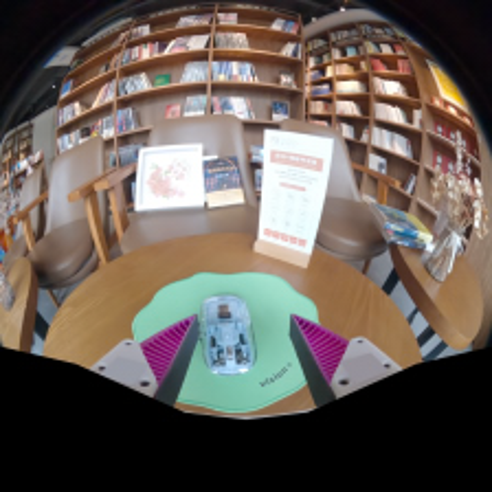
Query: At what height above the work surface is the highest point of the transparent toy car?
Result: 2.2 centimetres.
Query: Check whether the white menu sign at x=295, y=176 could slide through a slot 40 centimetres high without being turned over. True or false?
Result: True.
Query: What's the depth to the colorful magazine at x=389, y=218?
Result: 43.6 centimetres.
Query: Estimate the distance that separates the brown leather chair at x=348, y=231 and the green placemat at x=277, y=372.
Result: 61.7 centimetres.
